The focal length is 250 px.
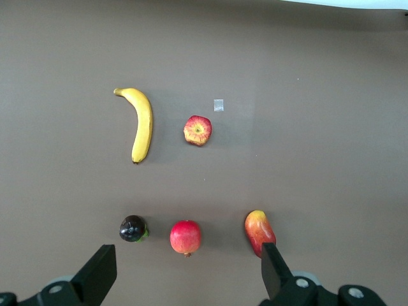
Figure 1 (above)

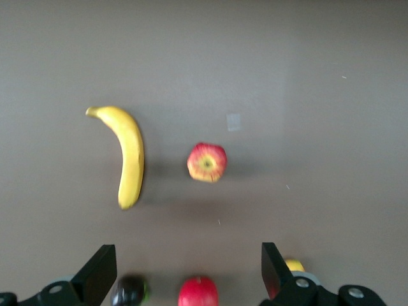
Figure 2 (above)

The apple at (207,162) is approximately 6.6 centimetres in width.
